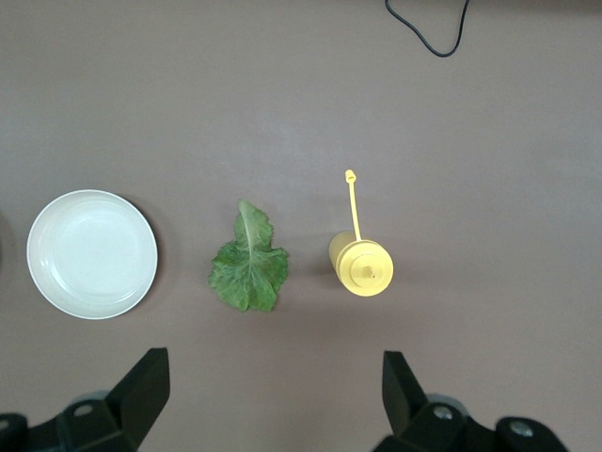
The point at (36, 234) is 2 cm above the table.
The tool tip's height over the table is 41 cm.
